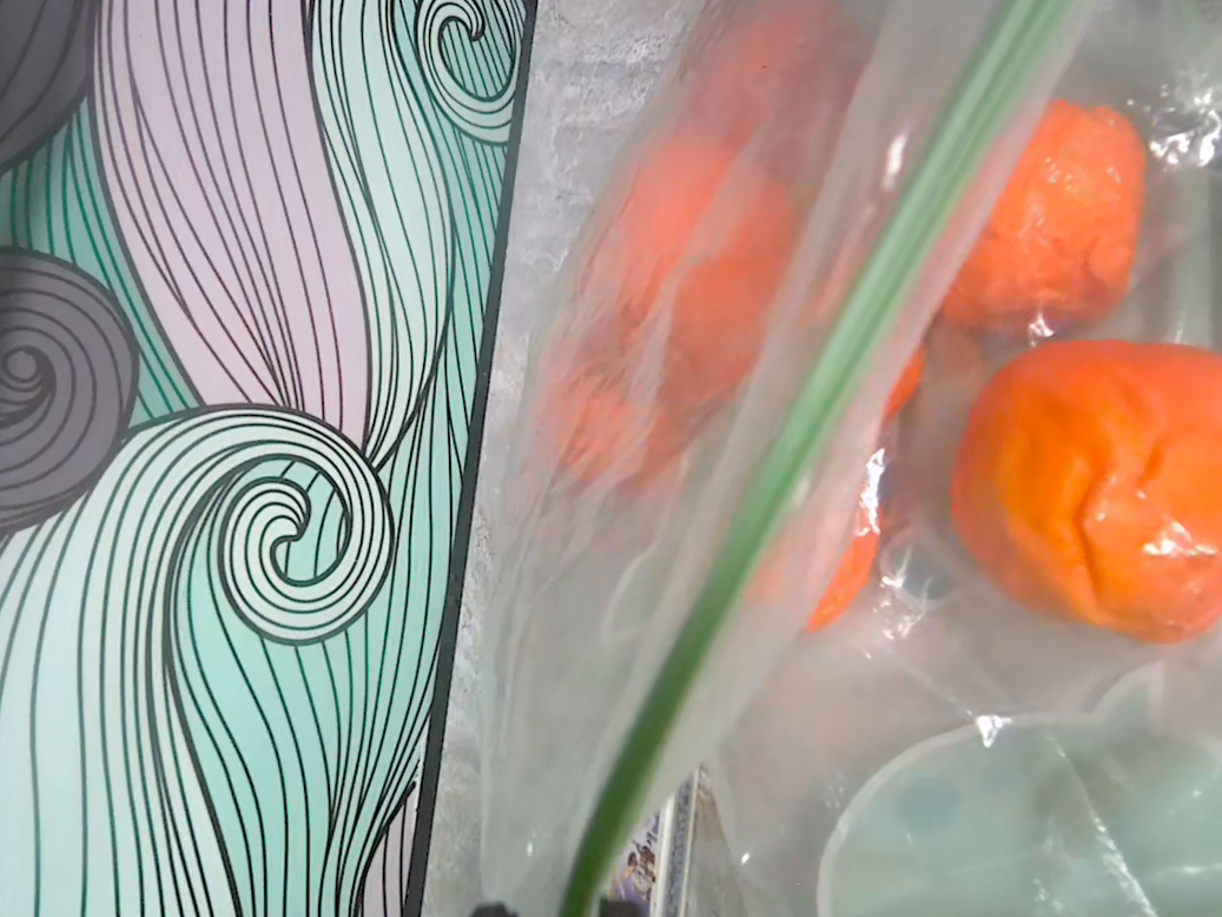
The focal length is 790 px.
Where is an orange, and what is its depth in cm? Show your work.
Location: (1130, 468)
Opposite edges: (1091, 623), (1167, 344)
Size in the image = sqrt((1167 - 1091)^2 + (623 - 344)^2) = 289 px
Real size: about 7.0 cm
Depth = focal length * real size / size in the image = 790 * 7.0 / 289 = 19.1 cm
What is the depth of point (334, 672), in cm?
43.0
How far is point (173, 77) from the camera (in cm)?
39.6
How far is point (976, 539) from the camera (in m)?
0.232
